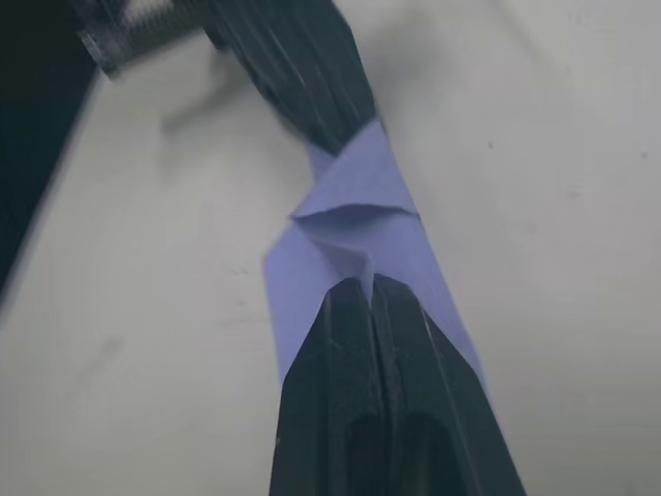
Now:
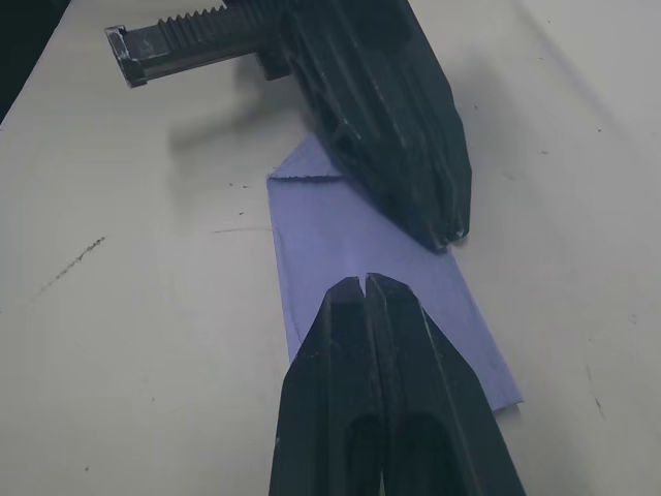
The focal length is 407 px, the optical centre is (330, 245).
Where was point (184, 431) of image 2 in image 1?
out of view
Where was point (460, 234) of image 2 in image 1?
moved
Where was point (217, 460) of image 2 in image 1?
out of view
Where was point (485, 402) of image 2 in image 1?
on the gripper
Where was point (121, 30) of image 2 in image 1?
moved
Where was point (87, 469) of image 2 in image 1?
out of view
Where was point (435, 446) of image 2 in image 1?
on the gripper
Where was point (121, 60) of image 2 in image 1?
moved
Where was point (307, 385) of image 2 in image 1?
on the gripper
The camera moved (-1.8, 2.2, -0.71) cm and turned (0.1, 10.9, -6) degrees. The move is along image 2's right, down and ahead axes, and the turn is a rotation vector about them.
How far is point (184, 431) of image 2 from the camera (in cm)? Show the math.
Same point in image 1: out of view, so can't triangulate
Estimated depth: about 9.4 cm
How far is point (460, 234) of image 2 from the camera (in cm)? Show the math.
Same point in image 1: it moved, so can't triangulate
Estimated depth: about 11.0 cm
